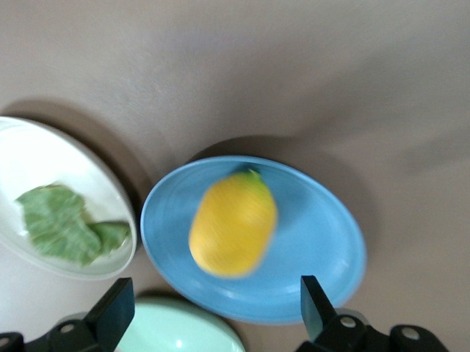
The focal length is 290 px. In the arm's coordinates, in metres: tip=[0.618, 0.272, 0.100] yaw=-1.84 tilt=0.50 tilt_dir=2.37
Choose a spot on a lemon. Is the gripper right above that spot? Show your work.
Lemon: pixel (233, 224)
Going straight down, the gripper lands at: (233, 236)
Error right in the picture ≈ -0.001 m
Error up in the picture ≈ 0.008 m
Picture right, in the arm's axes = (cos(yaw), sin(yaw)) = (cos(-1.84), sin(-1.84)) = (-0.266, -0.964)
Picture up, in the arm's axes = (-sin(yaw), cos(yaw)) = (0.964, -0.266)
Move = error right × picture right + error up × picture up = -0.001 × (-0.266, -0.964) + 0.008 × (0.964, -0.266) = (0.008, -0.001) m
Target = tip + move = (0.618, 0.272) + (0.008, -0.001) = (0.626, 0.271) m
Length of the move = √(0.008² + (-0.001)²) = 0.008 m
Lined up (within 0.02 m)? 0.008 < 0.02, so yes
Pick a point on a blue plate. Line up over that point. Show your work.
Blue plate: pixel (323, 250)
Going straight down, the gripper lands at: (233, 236)
Error right in the picture ≈ 0.068 m
Error up in the picture ≈ -0.055 m
Picture right, in the arm's axes = (cos(yaw), sin(yaw)) = (cos(-1.84), sin(-1.84)) = (-0.266, -0.964)
Picture up, in the arm's axes = (-sin(yaw), cos(yaw)) = (0.964, -0.266)
Move = error right × picture right + error up × picture up = 0.068 × (-0.266, -0.964) + (-0.055) × (0.964, -0.266) = (-0.071, -0.051) m
Target = tip + move = (0.618, 0.272) + (-0.071, -0.051) = (0.547, 0.221) m
Length of the move = √((-0.071)² + (-0.051)²) = 0.087 m
Lined up already (within 0.02 m)? 0.087 ≥ 0.02, so no
